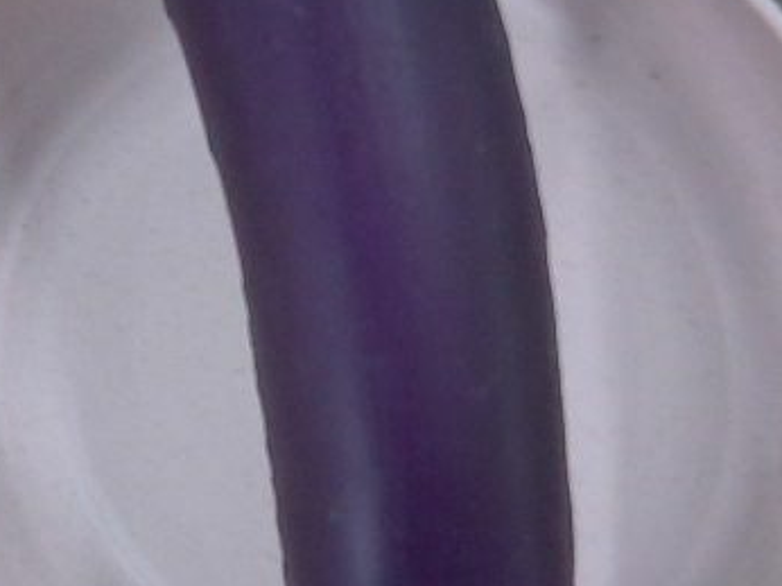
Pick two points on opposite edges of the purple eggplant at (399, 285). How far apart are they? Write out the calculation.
Physical size ≈ 2.9 cm
Opposite edges: (249, 313), (545, 259)
Size in pixels = √((545 − 249)² + (313 − 259)²) = 301 px
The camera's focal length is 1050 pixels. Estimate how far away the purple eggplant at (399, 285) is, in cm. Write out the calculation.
Depth = focal length × physical size / size in pixels = 1050 × 2.9 / 301 = 10.1 cm
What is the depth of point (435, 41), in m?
0.093
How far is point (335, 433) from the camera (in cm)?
9.6
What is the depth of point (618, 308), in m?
0.202
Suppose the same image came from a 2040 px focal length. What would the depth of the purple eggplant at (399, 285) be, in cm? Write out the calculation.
Depth = focal length × physical size / size in pixels = 2040 × 2.9 / 301 = 19.7 cm
